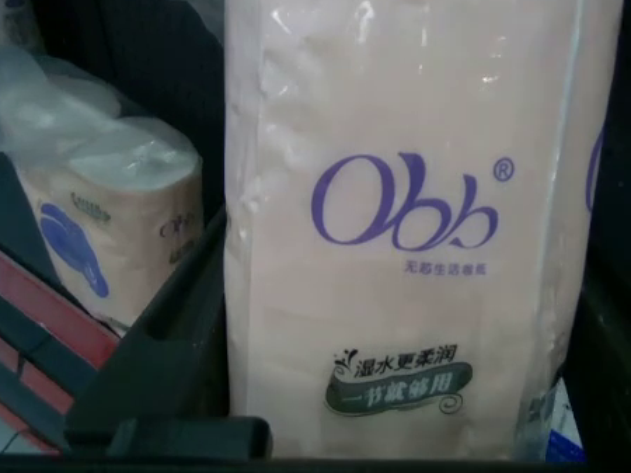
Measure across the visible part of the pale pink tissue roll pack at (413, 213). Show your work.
Actual size ~ 6.3 cm
Endpoints: (229, 213), (589, 213)
Size in the image = 589 - 229 = 360 px
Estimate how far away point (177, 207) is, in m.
0.297
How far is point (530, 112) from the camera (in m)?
0.069
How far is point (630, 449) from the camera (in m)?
0.073
